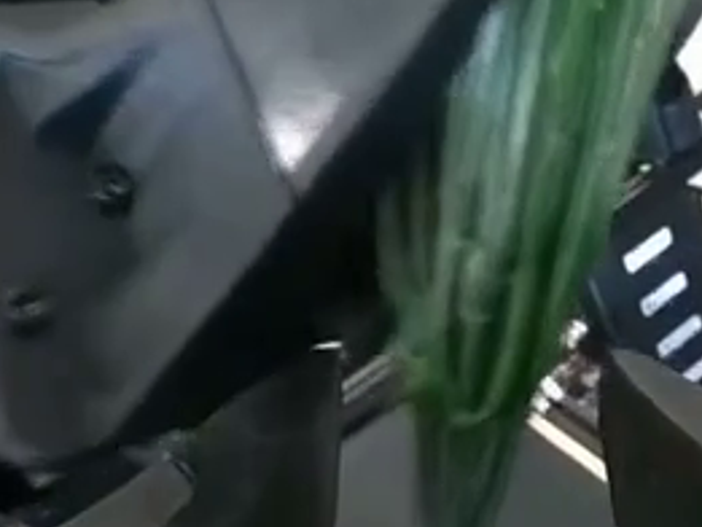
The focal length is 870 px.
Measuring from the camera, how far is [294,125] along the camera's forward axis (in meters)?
0.092

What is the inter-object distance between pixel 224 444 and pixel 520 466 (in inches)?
18.19

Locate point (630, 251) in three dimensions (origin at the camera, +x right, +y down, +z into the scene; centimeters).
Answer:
(21.3, -0.9, 65.2)

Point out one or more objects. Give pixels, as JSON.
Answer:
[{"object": "green stems", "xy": [544, 157]}]

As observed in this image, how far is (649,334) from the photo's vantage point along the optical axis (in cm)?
67.7

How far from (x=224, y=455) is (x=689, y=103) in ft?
2.164

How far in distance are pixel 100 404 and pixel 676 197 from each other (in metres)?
0.619

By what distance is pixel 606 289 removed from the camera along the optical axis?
65.1cm

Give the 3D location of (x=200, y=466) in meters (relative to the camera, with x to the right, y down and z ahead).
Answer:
(-0.012, 0.017, 0.072)

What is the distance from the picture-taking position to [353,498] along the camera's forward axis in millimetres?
558

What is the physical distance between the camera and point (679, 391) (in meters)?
0.089

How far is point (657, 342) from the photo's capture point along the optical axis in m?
0.681

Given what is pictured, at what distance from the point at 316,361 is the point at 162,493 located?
0.105 ft

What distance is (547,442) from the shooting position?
0.520 m

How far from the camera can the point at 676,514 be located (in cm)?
8.1
